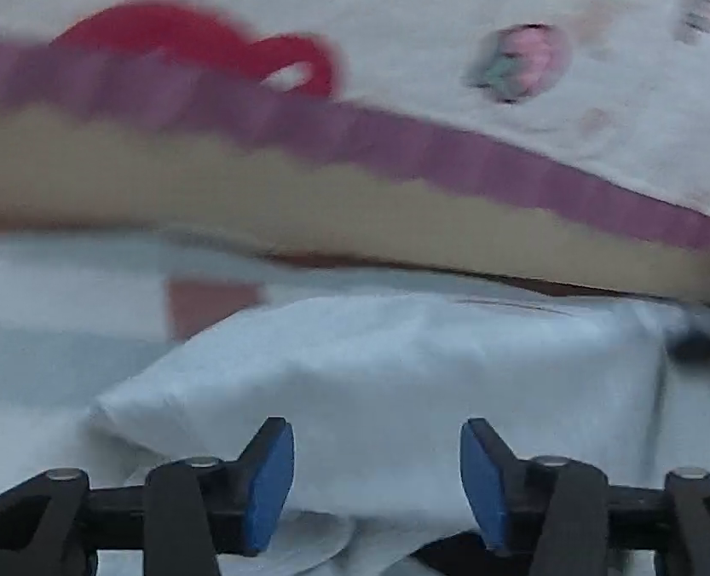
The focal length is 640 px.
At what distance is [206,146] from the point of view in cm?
43.6

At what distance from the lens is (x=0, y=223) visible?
41.2 cm

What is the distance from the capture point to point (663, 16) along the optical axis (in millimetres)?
488

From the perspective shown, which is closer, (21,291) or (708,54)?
(21,291)

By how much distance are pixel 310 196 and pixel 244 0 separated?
0.161 meters

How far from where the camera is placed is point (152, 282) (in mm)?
423

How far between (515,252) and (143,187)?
0.341 m

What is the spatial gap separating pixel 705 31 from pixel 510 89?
0.754 ft

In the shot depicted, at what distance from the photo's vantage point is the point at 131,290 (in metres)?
0.409

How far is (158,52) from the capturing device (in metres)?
0.383

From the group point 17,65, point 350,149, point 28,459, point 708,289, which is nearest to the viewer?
point 28,459

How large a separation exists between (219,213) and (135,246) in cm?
6.8

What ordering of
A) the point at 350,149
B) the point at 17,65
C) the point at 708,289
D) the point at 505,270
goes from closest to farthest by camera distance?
the point at 17,65
the point at 350,149
the point at 505,270
the point at 708,289

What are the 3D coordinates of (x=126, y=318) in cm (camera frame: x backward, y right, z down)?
(-38.5, -14.4, 1.9)

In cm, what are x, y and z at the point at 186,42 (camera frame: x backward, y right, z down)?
(-38.6, -11.1, -16.0)

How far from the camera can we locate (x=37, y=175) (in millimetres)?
403

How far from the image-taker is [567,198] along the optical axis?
56.9 cm

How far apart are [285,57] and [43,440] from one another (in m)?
0.287

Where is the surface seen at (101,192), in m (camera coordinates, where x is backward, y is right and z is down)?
(-0.429, -0.181, -0.068)

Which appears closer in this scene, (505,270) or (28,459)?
(28,459)

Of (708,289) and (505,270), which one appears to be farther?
(708,289)

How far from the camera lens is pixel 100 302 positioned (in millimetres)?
389

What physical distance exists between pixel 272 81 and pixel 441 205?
18.3 centimetres
